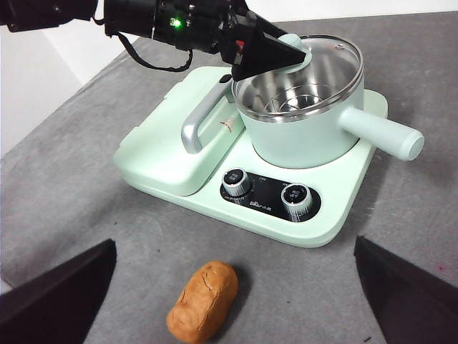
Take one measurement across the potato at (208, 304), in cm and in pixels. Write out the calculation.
Actual size ≈ 5.6 cm
Edges: (183, 289), (226, 316)
Size in pixels = √((226 − 183)² + (316 − 289)²) = 51 px
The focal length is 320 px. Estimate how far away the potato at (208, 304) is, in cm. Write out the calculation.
Distance = focal length × actual size ÷ size in pixels = 320 × 5.6 ÷ 51 = 35.1 cm
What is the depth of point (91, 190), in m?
0.605
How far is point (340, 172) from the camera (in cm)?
38.6
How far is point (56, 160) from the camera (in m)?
0.711
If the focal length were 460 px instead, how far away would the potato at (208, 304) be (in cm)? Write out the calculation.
Distance = focal length × actual size ÷ size in pixels = 460 × 5.6 ÷ 51 = 50.5 cm
